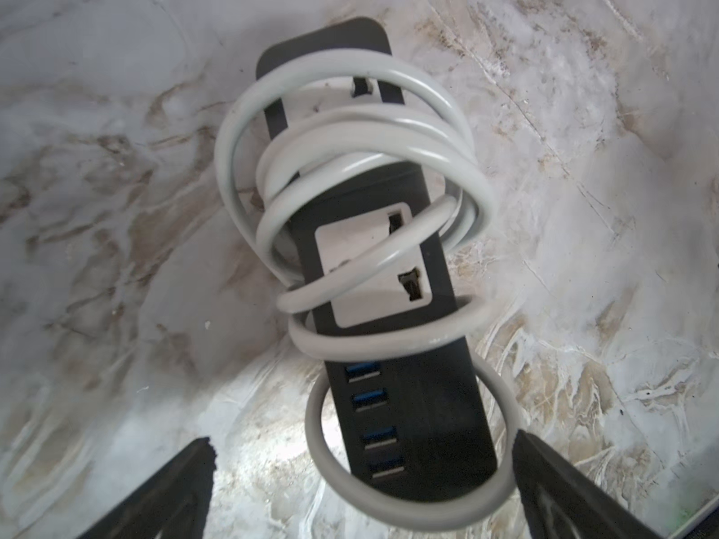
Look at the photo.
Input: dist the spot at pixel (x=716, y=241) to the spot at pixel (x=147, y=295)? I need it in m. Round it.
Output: 0.44 m
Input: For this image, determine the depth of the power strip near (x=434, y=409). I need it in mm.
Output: 97 mm
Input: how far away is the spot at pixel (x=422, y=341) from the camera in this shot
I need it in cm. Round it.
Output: 9 cm
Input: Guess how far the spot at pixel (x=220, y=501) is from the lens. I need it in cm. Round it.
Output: 14 cm
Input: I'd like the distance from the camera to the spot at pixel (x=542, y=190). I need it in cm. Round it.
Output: 20 cm
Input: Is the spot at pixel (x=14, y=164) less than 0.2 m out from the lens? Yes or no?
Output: yes
